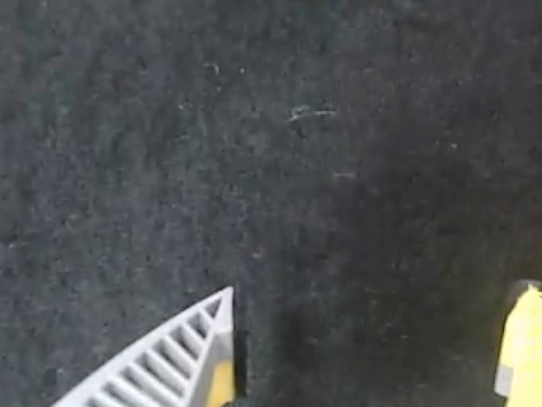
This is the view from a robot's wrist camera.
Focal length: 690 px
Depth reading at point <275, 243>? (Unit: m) ~0.14 meters
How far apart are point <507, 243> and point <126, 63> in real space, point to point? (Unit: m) ~0.08 meters
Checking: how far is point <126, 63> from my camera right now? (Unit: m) ~0.13 meters
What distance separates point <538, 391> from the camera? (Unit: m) ~0.10 meters
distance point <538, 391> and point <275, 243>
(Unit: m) ~0.06 meters
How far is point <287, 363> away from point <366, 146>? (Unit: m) ~0.05 meters
